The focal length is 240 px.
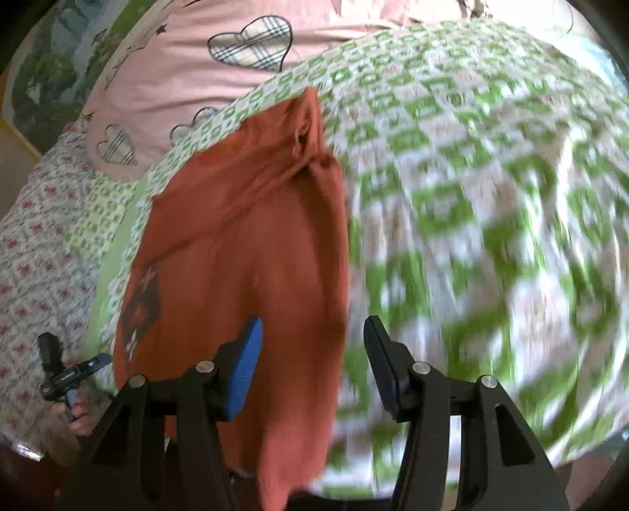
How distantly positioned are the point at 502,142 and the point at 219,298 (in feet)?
0.912

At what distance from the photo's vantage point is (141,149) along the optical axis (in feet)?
1.946

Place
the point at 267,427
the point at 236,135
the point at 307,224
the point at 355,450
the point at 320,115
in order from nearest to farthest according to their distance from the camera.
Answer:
the point at 355,450 → the point at 267,427 → the point at 307,224 → the point at 320,115 → the point at 236,135

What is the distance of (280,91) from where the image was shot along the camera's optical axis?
400 mm

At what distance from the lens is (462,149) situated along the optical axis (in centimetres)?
14.7

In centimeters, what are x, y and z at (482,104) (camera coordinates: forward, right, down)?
(15.0, 16.1, -14.8)

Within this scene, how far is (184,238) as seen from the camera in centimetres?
33.8

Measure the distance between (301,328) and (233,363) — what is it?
2.58 inches

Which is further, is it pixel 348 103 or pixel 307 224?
pixel 348 103

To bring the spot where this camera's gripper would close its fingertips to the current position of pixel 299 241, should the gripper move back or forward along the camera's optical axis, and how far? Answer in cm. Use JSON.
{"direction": "forward", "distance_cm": 4.9}

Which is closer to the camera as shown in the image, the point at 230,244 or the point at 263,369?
the point at 263,369

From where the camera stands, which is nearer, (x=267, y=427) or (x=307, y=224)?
(x=267, y=427)

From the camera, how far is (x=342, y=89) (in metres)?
0.298

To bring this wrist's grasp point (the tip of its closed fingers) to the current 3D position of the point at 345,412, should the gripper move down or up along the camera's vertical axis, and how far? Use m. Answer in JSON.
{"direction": "down", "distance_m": 0.048}

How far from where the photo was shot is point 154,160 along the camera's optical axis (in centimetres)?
65.6

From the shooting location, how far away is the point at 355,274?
155 millimetres

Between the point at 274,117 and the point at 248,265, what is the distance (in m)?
0.291

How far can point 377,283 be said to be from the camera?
5.64 inches

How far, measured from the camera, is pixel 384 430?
100 mm

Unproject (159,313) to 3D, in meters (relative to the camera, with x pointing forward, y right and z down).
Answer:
(0.283, -0.215, 0.074)

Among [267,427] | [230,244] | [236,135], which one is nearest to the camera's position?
[267,427]

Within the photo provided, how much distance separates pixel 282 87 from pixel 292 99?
115 mm

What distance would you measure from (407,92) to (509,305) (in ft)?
0.829

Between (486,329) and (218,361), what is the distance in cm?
12.2

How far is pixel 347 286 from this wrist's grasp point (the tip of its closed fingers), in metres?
0.032

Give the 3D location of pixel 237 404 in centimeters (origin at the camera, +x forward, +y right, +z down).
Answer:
(7.1, -2.6, 5.0)

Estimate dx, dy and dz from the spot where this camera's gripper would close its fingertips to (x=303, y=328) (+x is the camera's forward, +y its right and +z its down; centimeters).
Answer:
(1.1, -0.7, 0.4)
